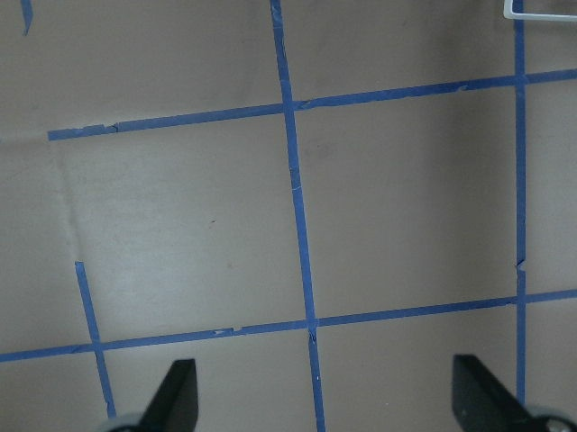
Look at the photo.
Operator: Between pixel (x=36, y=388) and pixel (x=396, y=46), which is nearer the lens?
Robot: pixel (x=396, y=46)
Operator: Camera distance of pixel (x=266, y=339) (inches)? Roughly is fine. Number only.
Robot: 19
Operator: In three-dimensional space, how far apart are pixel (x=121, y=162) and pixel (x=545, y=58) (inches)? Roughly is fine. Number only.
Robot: 18
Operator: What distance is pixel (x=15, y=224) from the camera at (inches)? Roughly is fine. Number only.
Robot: 18
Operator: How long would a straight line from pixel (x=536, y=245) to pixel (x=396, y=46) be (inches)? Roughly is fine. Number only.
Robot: 10
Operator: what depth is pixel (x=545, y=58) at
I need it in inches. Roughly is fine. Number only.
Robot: 17
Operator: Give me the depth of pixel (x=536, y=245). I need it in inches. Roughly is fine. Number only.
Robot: 18
